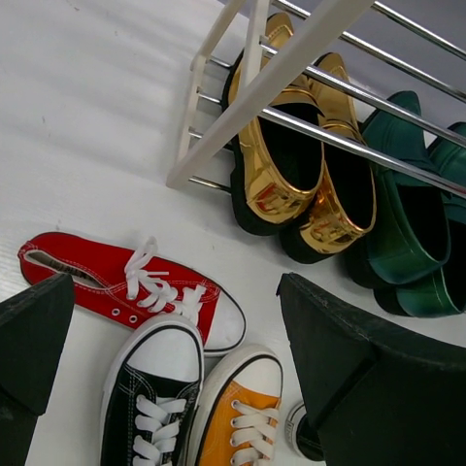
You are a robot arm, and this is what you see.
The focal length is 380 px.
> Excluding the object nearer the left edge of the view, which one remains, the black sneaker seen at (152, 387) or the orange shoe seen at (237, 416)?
The orange shoe
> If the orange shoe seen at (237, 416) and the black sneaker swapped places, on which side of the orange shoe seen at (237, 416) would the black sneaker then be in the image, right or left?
Right
